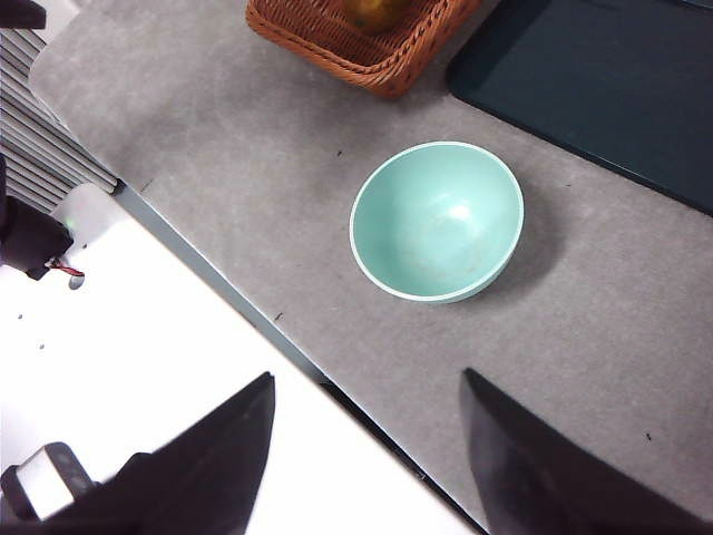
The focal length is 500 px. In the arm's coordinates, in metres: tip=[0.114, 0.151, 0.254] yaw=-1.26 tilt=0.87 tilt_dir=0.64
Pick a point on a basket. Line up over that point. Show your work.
Basket: pixel (358, 39)
Spot straight below the gripper: (494, 459)
Offset right in the image ≈ -0.090 m
Offset up in the image ≈ 0.378 m
Image right, in the arm's axes = (cos(yaw), sin(yaw)) = (cos(-1.26), sin(-1.26)) = (0.306, -0.952)
Image up, in the arm's axes = (-sin(yaw), cos(yaw)) = (0.952, 0.306)
Move = offset right * image right + offset up * image up = -0.090 * (0.306, -0.952) + 0.378 * (0.952, 0.306) = (0.332, 0.201) m
Goal = tip + move = (0.114, 0.151) + (0.332, 0.201) = (0.446, 0.352) m
Length of the move = sqrt(0.332^2 + 0.201^2) = 0.388 m
Lined up before moving (within 0.02 m)? 0.388 >= 0.02, so no
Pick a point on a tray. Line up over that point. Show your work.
Tray: pixel (601, 84)
Spot straight below the gripper: (494, 459)
Offset right in the image ≈ 0.109 m
Offset up in the image ≈ 0.273 m
Image right, in the arm's axes = (cos(yaw), sin(yaw)) = (cos(-1.26), sin(-1.26)) = (0.306, -0.952)
Image up, in the arm's axes = (-sin(yaw), cos(yaw)) = (0.952, 0.306)
Move = offset right * image right + offset up * image up = 0.109 * (0.306, -0.952) + 0.273 * (0.952, 0.306) = (0.293, -0.020) m
Goal = tip + move = (0.114, 0.151) + (0.293, -0.020) = (0.407, 0.131) m
Length of the move = sqrt(0.293^2 + (-0.020)^2) = 0.294 m
Lined up before moving (within 0.02 m)? 0.294 >= 0.02, so no
